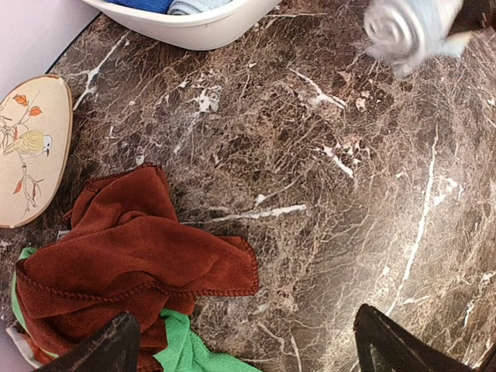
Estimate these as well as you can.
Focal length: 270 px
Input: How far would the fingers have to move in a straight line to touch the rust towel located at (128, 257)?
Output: 119 millimeters.
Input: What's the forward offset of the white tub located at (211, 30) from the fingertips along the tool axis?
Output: 192 millimeters.
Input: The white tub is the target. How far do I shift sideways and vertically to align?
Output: 31 millimeters to the left / 131 millimeters up.
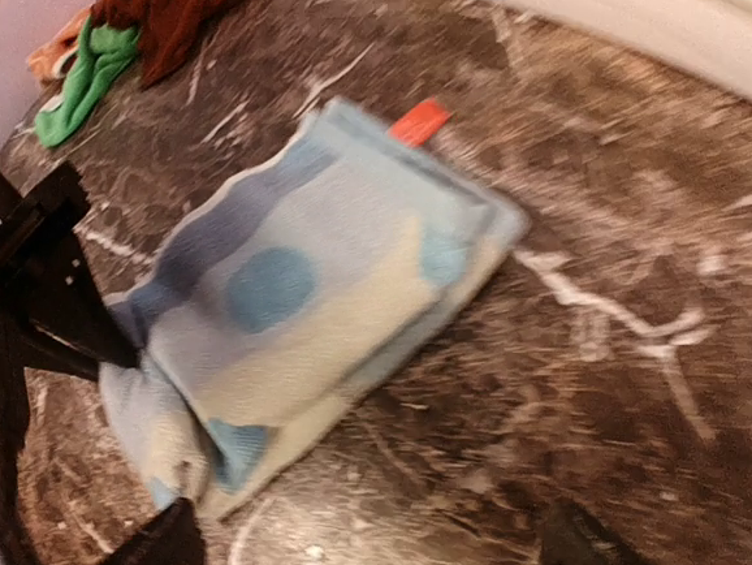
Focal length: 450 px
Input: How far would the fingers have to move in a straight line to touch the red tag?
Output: 196 millimeters.
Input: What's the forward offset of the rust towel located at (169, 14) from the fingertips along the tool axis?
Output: 337 millimeters.
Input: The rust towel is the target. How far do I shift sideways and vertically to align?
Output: 184 millimeters to the left / 184 millimeters up.
